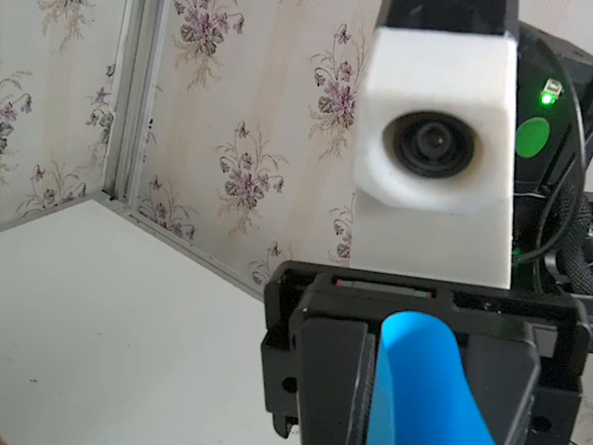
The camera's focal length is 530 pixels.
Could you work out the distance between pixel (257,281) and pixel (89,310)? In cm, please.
30.1 cm
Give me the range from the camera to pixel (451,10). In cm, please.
12.0 cm
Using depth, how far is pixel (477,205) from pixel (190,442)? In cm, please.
54.9 cm
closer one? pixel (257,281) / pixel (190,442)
Pixel (190,442)
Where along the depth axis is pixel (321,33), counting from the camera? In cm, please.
78.5 cm
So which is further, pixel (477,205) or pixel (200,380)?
Pixel (200,380)
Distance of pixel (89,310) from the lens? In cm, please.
72.0 cm
